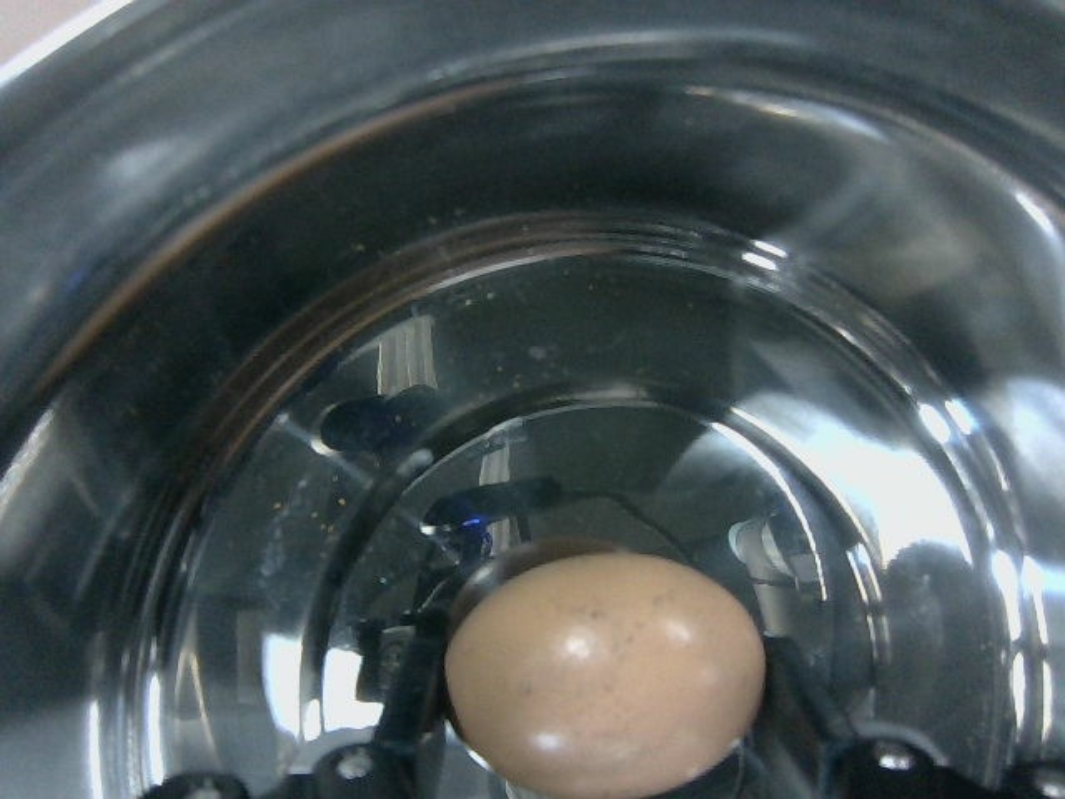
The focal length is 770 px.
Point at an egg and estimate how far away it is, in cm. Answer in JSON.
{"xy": [604, 674], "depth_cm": 13.0}
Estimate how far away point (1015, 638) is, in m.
0.169
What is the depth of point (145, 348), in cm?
12.3
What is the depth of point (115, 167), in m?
0.100
